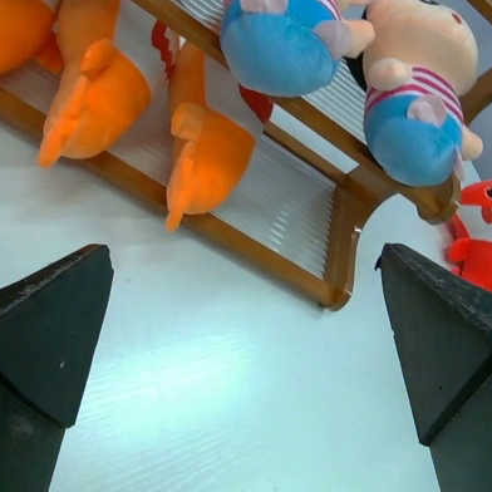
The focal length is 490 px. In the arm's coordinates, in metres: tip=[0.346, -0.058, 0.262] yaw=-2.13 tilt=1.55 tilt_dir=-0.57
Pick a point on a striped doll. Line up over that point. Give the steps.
Striped doll: at (416, 70)
Where the gripper would land: (42, 422)
Offset right in the picture ≈ 0.165 m
Offset up in the picture ≈ 0.232 m
Picture right, in the arm's axes = (cos(yaw), sin(yaw)) = (cos(-2.13), sin(-2.13)) = (-0.531, -0.848)
Picture up, in the arm's axes = (-sin(yaw), cos(yaw)) = (0.848, -0.531)
Move = offset right × picture right + offset up × picture up = 0.165 × (-0.531, -0.848) + 0.232 × (0.848, -0.531) = (0.109, -0.263) m
Target = tip + move = (0.346, -0.058) + (0.109, -0.263) = (0.455, -0.321) m
Length of the move = √(0.109² + (-0.263)²) = 0.285 m
Already lined up (within 0.02 m)? 0.285 ≥ 0.02, so no
